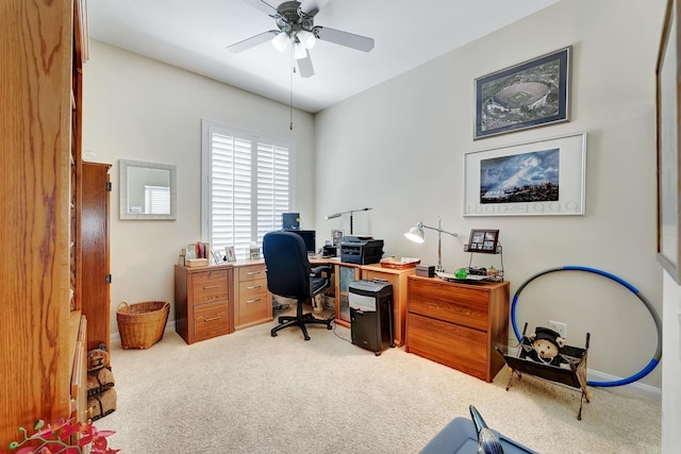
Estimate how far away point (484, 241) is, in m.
2.498
